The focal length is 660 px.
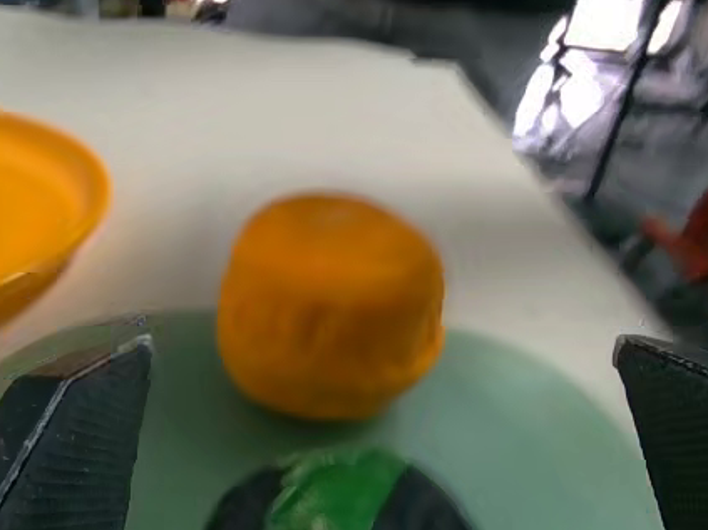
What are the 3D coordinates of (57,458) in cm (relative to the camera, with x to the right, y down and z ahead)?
(-3.1, 2.0, 6.7)

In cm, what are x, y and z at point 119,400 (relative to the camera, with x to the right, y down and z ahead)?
(-3.2, 1.8, 8.7)

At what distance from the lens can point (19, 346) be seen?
0.703 ft

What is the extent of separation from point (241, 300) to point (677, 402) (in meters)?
0.126

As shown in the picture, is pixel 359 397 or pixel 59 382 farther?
pixel 359 397

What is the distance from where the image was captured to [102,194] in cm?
28.1

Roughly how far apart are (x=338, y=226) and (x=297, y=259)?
2.1 centimetres

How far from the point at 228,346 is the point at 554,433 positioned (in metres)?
0.108

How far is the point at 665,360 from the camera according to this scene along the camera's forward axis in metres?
0.088

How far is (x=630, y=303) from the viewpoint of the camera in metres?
0.301

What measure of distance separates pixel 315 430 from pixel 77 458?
0.131 metres

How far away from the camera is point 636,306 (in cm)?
30.1

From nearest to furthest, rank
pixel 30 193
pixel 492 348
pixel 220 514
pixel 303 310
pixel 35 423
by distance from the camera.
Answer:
pixel 35 423, pixel 220 514, pixel 303 310, pixel 492 348, pixel 30 193

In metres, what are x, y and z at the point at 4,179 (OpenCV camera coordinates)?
(-0.168, -0.041, 0.312)

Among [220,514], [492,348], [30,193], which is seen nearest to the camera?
[220,514]

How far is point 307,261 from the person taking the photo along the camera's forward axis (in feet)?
0.596

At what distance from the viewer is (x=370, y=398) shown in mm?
192

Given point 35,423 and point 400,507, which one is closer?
point 35,423

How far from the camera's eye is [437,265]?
19.8cm

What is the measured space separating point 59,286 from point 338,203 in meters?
0.118

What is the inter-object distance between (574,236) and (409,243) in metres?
0.190

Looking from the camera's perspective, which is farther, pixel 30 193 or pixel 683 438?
pixel 30 193

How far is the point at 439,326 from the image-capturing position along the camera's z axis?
0.668 feet
